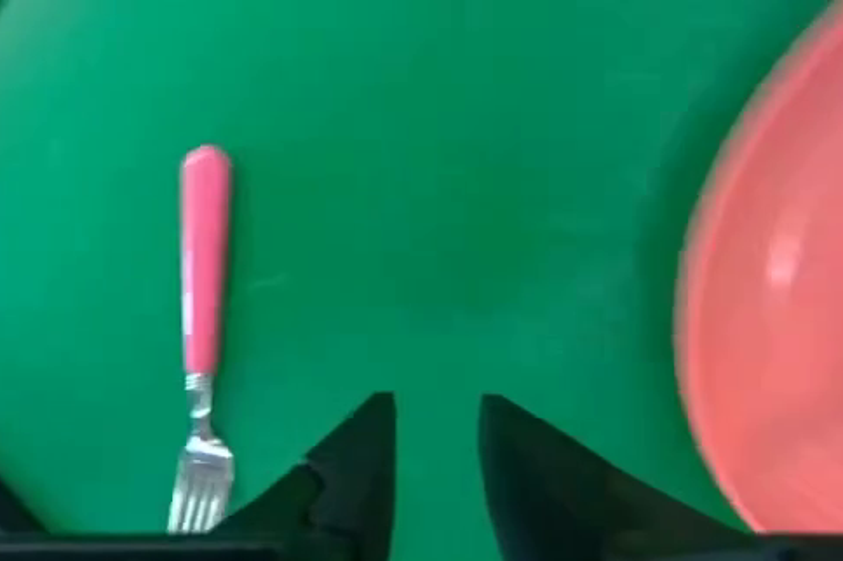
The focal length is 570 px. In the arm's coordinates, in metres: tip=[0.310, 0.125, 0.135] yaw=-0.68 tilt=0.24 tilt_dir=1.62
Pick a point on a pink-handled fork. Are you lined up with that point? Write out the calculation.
Pink-handled fork: pixel (201, 331)
Going straight down, the gripper lands at: (462, 307)
Error right in the picture ≈ -0.121 m
Error up in the picture ≈ -0.013 m
Picture right, in the arm's axes = (cos(yaw), sin(yaw)) = (cos(-0.68), sin(-0.68)) = (0.778, -0.629)
Picture up, in the arm's axes = (-sin(yaw), cos(yaw)) = (0.629, 0.778)
Move = error right × picture right + error up × picture up = -0.121 × (0.778, -0.629) + (-0.013) × (0.629, 0.778) = (-0.102, 0.066) m
Goal = tip + move = (0.310, 0.125) + (-0.102, 0.066) = (0.208, 0.191) m
Distance to move = √((-0.102)² + 0.066²) = 0.121 m
Lined up (within 0.02 m)? 0.121 ≥ 0.02, so no
